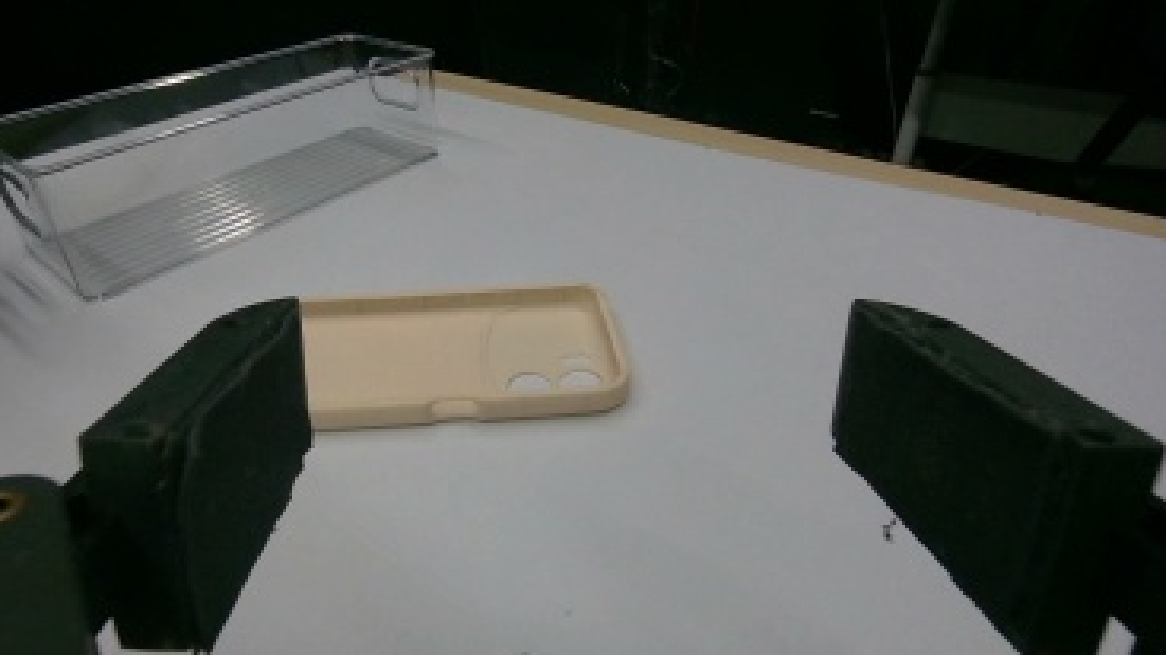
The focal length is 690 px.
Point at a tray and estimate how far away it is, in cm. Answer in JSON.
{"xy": [154, 170], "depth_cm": 35.5}
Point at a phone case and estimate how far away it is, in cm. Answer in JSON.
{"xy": [471, 354], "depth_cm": 30.2}
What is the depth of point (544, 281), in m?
0.35
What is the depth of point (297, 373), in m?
0.09
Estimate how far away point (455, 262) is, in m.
0.37
